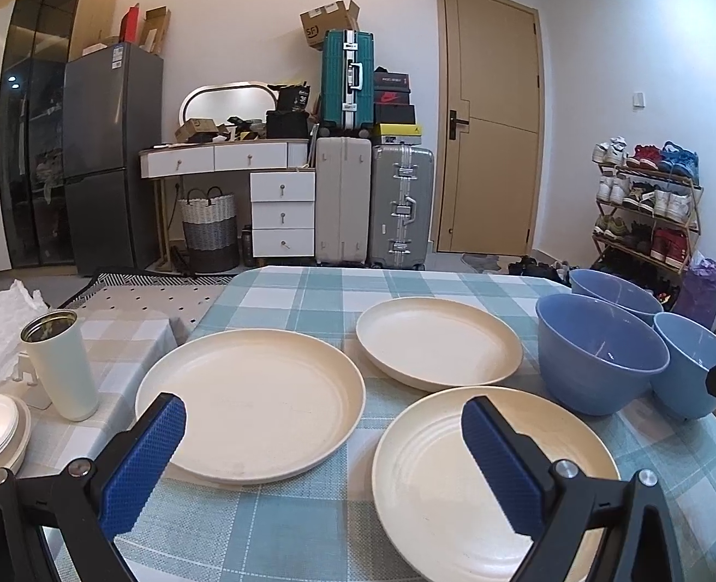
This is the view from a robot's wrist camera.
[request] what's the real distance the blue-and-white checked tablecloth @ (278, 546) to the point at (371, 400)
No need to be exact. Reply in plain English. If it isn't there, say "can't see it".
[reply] Estimated: 16 cm.
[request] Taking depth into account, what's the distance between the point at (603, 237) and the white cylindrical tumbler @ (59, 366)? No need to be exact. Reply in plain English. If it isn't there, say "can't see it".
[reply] About 227 cm apart.
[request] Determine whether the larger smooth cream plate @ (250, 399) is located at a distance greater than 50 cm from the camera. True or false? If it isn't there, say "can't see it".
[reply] False
